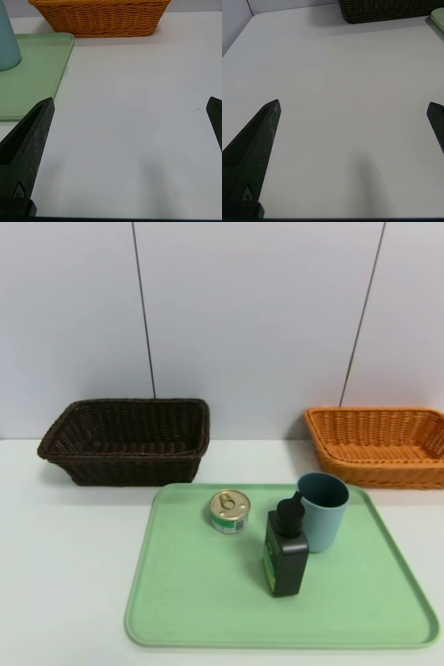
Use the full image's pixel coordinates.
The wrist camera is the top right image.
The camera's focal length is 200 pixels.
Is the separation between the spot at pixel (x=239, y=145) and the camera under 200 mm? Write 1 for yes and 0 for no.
1
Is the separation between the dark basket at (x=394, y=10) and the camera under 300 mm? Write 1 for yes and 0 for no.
0
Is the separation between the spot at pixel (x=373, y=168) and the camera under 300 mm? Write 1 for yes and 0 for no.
1
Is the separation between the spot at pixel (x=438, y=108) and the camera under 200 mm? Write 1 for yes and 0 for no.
1
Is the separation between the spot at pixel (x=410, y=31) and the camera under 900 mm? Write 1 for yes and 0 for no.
1
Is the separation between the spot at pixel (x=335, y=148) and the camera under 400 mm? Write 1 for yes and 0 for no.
1
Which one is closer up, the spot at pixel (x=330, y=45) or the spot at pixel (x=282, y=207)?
the spot at pixel (x=282, y=207)
